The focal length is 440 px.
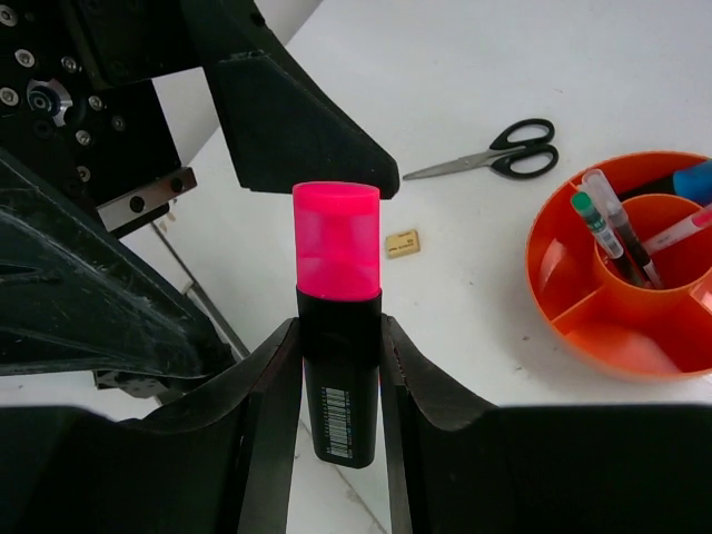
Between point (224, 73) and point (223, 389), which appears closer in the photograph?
point (223, 389)

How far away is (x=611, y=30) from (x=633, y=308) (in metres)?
0.31

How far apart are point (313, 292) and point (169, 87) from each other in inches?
23.82

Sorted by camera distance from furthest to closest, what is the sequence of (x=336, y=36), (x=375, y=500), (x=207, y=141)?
(x=207, y=141), (x=336, y=36), (x=375, y=500)

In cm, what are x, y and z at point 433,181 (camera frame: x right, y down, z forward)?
(8.0, -9.4, 46.7)

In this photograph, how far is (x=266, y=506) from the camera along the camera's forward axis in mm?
81

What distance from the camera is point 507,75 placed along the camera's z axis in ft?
1.54

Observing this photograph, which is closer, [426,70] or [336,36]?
[426,70]

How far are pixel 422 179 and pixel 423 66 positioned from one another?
0.509 ft

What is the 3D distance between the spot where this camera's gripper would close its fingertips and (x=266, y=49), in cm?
10.2

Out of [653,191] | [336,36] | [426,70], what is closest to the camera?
[653,191]

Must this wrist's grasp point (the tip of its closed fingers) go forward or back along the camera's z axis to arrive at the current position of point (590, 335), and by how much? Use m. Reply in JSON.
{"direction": "forward", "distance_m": 0.191}

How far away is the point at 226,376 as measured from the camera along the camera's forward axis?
0.09 metres

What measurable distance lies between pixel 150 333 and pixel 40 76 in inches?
4.18

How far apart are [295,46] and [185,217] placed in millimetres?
297

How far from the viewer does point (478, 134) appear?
461 millimetres

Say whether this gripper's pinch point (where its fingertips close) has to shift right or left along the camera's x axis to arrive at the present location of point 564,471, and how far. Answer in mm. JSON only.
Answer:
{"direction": "right", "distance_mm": 20}

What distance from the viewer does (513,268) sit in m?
0.40

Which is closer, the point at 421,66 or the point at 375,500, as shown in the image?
the point at 375,500

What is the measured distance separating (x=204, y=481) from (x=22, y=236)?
6.3 cm

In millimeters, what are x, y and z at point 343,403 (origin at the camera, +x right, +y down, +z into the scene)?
(-5, 46, 151)

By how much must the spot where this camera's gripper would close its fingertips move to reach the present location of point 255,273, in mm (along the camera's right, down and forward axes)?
(-120, -16, 387)

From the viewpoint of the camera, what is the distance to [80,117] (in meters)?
0.15

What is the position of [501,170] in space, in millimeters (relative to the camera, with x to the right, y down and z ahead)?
(141, -98, 431)

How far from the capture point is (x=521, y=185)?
1.388ft

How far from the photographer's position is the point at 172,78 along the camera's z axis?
61.2 cm

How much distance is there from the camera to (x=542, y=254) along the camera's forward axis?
347mm
